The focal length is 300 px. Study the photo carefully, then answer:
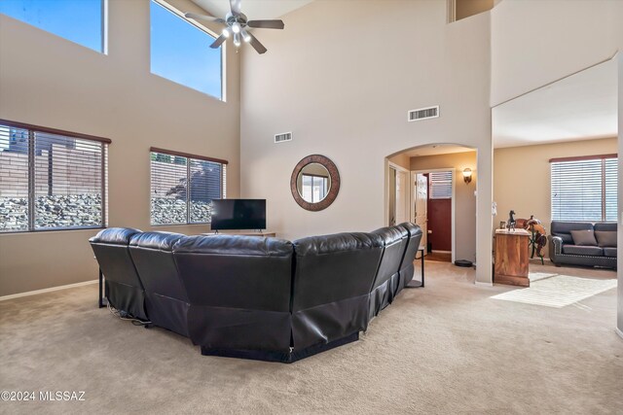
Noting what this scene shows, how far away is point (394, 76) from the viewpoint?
5.16 meters

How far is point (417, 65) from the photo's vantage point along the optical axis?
4969mm

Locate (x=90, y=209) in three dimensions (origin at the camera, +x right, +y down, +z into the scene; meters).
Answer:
(-3.44, 0.03, 4.58)

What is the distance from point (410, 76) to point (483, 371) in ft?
14.8

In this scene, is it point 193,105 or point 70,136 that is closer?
point 70,136

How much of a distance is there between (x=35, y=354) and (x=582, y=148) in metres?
9.04

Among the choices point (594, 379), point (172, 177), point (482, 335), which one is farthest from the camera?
point (172, 177)

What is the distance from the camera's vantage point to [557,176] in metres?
6.38

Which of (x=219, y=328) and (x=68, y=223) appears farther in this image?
(x=68, y=223)

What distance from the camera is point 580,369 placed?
6.97ft

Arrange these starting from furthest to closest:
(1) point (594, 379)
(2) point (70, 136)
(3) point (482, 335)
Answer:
1. (2) point (70, 136)
2. (3) point (482, 335)
3. (1) point (594, 379)

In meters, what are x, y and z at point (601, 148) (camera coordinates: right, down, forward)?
(5.89, -1.21, 6.00)

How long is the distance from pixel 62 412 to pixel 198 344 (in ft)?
2.81

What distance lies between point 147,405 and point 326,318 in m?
1.29

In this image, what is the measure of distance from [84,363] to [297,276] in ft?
5.72

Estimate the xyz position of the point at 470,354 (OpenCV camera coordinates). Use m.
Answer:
(1.26, 1.17, 2.34)

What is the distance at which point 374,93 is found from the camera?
17.6 feet

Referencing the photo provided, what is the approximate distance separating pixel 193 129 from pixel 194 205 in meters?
1.56

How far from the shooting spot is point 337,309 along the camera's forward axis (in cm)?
241

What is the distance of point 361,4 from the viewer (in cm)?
549

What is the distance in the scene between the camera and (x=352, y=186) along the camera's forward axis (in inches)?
218

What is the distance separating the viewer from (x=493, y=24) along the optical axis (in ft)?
14.2
